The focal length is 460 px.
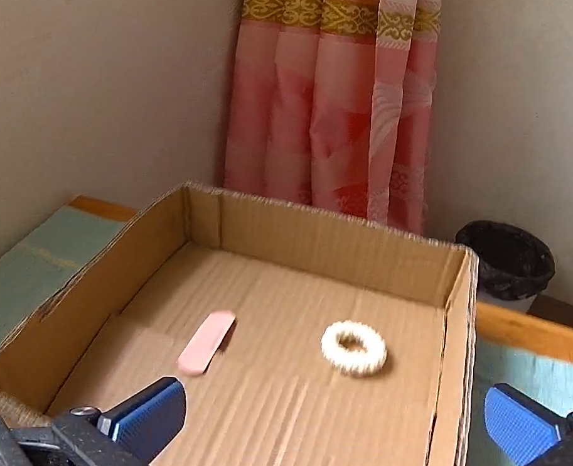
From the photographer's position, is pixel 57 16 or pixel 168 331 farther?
pixel 57 16

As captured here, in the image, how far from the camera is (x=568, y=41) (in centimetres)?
86.0

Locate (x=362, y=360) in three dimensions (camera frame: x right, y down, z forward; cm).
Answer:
(5.1, 8.6, 30.5)

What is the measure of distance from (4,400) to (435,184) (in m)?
1.10

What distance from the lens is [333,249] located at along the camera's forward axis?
379 millimetres

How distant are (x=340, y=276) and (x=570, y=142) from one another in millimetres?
896

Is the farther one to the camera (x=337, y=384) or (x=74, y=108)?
(x=74, y=108)

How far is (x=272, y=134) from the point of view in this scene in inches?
31.22

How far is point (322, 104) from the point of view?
0.75m

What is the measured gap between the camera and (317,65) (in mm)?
722

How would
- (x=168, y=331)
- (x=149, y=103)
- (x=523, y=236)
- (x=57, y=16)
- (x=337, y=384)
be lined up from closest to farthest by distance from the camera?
(x=337, y=384), (x=168, y=331), (x=57, y=16), (x=149, y=103), (x=523, y=236)

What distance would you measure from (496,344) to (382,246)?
0.425ft

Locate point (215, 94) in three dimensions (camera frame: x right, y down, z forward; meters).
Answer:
(-0.123, -0.236, 0.769)

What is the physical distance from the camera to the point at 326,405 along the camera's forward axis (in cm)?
28.5

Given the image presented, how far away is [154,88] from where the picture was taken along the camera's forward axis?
0.60 m

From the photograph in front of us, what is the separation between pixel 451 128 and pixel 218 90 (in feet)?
1.93

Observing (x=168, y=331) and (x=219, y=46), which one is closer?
(x=168, y=331)

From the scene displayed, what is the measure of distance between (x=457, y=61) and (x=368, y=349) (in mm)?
890

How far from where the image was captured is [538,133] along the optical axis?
98.9cm

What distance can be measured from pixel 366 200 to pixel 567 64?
601mm

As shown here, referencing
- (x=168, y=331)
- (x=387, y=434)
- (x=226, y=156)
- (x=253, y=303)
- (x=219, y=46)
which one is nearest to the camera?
(x=387, y=434)

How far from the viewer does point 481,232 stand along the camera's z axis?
1.10 meters

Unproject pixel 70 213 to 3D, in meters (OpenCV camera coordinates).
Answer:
(-0.236, -0.025, 0.473)
